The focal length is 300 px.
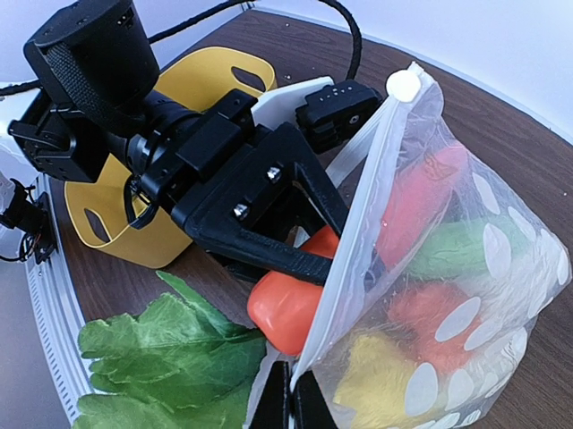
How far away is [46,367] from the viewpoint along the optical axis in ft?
1.160

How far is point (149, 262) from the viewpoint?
13.79 inches

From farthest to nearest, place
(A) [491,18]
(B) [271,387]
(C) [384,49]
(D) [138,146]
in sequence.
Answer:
(C) [384,49]
(A) [491,18]
(D) [138,146]
(B) [271,387]

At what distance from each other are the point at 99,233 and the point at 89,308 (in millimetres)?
148

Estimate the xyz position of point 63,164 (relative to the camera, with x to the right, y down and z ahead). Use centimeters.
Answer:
(-16.0, -3.4, 17.0)

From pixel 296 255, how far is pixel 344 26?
605mm

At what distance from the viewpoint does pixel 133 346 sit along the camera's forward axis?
117mm

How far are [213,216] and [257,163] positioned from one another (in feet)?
0.096

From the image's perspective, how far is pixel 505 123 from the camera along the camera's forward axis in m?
0.355

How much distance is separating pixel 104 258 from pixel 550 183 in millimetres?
666

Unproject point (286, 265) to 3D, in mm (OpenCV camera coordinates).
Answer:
(-1, 21, 116)

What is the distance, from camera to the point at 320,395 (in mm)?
70

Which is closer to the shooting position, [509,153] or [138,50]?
[138,50]

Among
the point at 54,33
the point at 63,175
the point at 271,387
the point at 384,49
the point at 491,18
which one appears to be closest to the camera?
the point at 271,387

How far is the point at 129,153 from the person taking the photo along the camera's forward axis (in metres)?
0.164

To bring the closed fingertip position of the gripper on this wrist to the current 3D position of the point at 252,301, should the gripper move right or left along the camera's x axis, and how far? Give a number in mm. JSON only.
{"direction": "left", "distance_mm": 18}

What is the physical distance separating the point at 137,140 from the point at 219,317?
11.1 cm

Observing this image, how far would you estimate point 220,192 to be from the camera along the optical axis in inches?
4.76

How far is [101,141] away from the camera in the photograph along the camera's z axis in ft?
0.601

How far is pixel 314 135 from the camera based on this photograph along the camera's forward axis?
175 mm

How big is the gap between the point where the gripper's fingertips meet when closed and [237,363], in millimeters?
34

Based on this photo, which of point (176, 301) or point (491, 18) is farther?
point (491, 18)

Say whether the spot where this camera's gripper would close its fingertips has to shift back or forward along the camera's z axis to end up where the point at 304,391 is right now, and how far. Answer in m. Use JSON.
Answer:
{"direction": "back", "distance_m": 0.020}

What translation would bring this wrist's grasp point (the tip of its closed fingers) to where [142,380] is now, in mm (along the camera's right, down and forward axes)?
(-60, 12, 5)

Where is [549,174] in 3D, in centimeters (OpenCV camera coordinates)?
(34.7, -5.1, 30.3)

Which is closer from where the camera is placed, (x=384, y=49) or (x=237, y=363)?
(x=237, y=363)

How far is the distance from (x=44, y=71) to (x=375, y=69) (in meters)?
0.477
